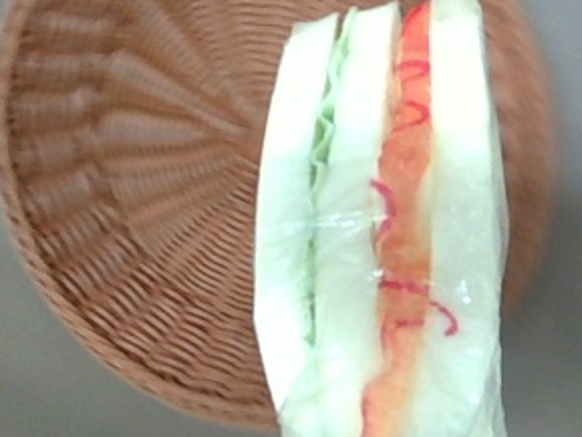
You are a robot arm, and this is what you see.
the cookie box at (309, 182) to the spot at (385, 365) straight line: not in frame
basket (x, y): (148, 133)
